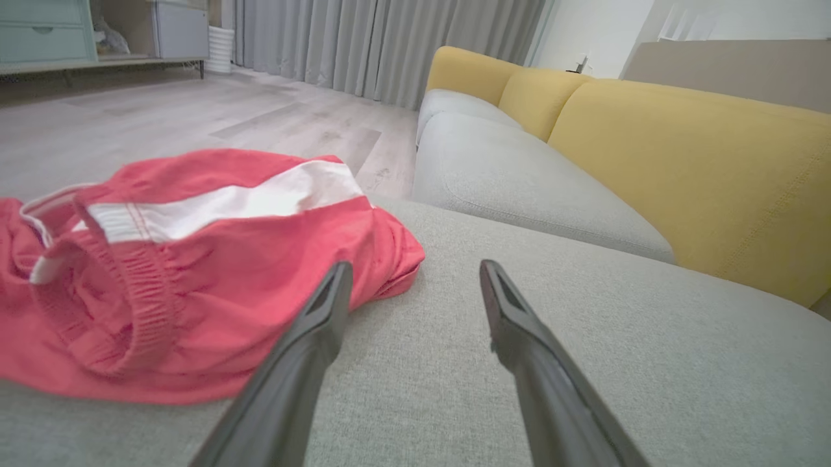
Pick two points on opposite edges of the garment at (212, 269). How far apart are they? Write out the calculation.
Actual size ≈ 15.0 cm
Edges: (212, 150), (212, 399)
Apparent size = 399 − 150 = 249 px
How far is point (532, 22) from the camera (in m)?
3.137
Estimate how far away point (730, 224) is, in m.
0.634
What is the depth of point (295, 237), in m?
0.207
